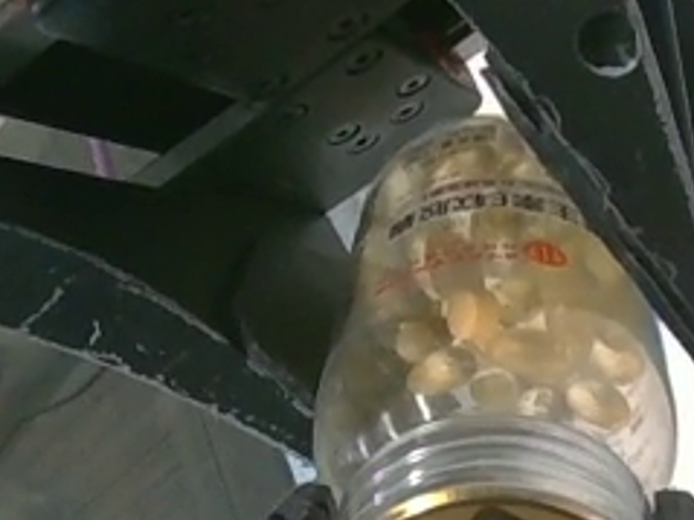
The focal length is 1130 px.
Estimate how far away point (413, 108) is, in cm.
19.1
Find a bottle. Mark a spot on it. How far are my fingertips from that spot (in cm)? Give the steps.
Where the fingertips would meet: pixel (498, 508), depth ~ 14.9 cm
Bottle: pixel (495, 396), depth ~ 14.1 cm
Ahead = object depth - fingertip depth = 14.1 - 14.9 = -0.8 cm
Right of the fingertips ~ 0.0 cm
Down from the fingertips ~ -1.5 cm
Total distance = sqrt(ahead**2 + right**2 + down**2) = sqrt((-0.8)**2 + 0.0**2 + (-1.5)**2) = 1.7 cm
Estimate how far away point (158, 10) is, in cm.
13.4
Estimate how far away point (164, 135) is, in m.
0.17
